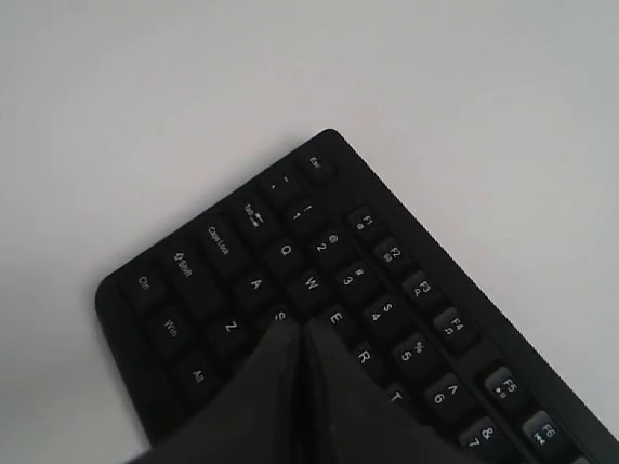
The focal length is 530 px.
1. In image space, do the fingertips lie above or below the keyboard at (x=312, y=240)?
below
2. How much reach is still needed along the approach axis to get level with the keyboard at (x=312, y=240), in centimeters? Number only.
11.9
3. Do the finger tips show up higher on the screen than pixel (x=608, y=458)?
yes
